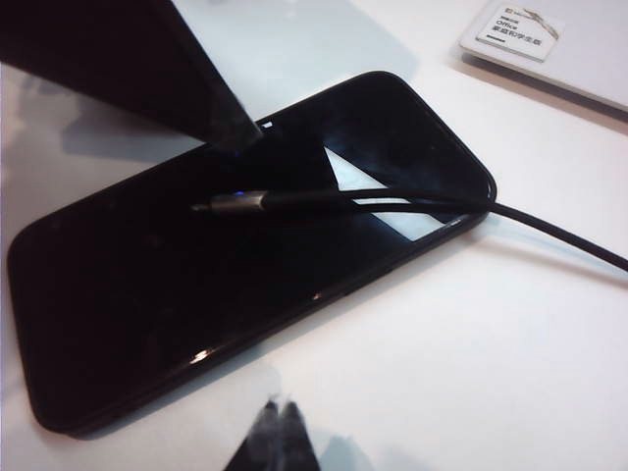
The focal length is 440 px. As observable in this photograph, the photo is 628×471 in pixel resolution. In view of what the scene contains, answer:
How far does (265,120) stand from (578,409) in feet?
0.47

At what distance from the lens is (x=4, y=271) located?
0.16 metres

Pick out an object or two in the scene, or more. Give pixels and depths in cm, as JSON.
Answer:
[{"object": "white box", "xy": [549, 40], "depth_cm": 19.5}, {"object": "charger plug", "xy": [236, 203], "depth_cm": 15.2}]

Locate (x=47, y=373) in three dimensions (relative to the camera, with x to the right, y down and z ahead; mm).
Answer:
(-82, 42, 135)

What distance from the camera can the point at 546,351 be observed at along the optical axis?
0.14 m

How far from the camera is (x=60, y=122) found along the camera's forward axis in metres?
0.20

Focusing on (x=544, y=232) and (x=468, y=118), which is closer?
(x=544, y=232)

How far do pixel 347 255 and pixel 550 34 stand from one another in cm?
14.2

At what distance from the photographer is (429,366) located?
0.449 feet

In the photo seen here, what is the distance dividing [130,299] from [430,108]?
12.9 centimetres

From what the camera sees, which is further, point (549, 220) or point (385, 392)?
point (549, 220)

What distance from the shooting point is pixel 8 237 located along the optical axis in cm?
17.2

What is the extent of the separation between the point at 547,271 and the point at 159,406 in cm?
13.2

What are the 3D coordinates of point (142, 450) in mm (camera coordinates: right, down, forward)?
(-52, 63, 131)

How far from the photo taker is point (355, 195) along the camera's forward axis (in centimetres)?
15.4

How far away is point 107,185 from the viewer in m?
0.18

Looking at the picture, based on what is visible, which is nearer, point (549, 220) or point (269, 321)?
point (269, 321)

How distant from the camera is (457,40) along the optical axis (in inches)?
8.25
